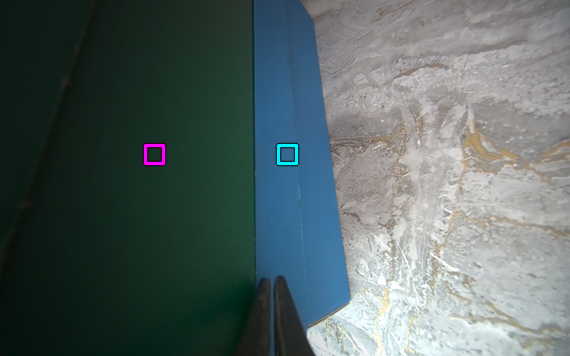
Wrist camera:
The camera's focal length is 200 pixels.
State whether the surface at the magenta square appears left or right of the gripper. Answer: Left.
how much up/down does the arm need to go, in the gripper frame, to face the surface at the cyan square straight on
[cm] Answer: Up by 3.7 centimeters.
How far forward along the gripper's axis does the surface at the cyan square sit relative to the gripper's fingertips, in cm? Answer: 7.2 centimeters.
